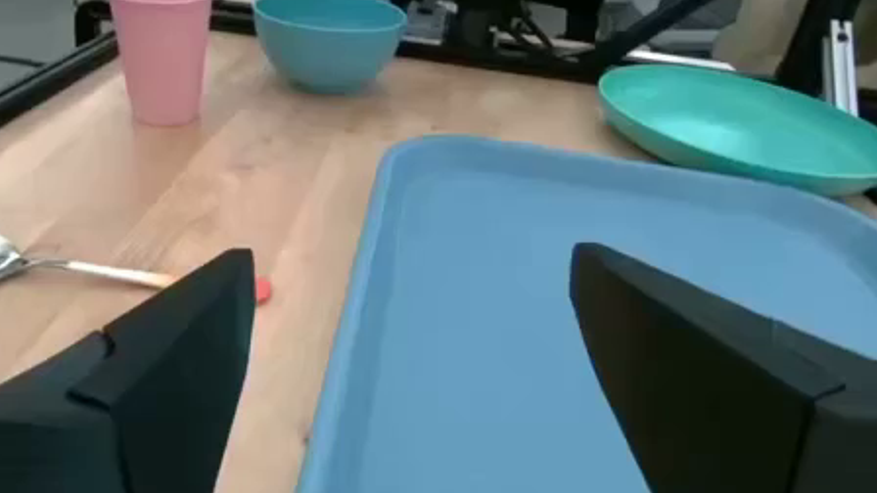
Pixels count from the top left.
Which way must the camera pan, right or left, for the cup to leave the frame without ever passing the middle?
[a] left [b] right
b
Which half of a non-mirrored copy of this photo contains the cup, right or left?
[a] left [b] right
a
